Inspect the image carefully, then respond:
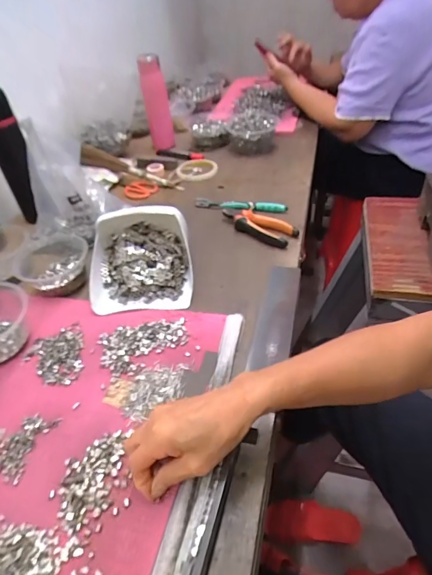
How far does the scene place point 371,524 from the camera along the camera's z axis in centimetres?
93.8

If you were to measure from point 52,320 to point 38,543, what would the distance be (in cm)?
28.2

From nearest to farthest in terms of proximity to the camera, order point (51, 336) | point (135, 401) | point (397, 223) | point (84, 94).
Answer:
1. point (135, 401)
2. point (51, 336)
3. point (397, 223)
4. point (84, 94)

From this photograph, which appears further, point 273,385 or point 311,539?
point 311,539

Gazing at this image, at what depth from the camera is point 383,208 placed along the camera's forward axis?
77.4cm

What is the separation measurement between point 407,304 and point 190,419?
17.10 inches

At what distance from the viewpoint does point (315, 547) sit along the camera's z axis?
89.7 centimetres

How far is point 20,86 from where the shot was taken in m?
0.870

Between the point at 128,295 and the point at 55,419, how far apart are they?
198 mm

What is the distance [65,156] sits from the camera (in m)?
0.666

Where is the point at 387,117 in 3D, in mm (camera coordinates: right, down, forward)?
(469, -466, 1033)

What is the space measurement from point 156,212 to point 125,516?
16.24 inches

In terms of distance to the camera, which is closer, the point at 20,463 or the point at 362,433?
the point at 20,463

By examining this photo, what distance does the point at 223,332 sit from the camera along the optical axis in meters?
0.496

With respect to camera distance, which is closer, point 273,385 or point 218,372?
point 273,385

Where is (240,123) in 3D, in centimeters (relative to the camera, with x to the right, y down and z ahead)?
(6.2, -41.3, 94.7)

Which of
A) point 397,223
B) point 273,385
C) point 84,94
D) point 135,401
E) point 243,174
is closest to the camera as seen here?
point 273,385

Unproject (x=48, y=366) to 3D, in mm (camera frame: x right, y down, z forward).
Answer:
(-210, 100, 474)

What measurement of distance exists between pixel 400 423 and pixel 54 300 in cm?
53.2

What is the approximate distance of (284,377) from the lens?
0.351 metres

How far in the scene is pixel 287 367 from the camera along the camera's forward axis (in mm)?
367

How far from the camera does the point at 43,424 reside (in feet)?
1.373

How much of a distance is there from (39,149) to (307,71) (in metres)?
1.176
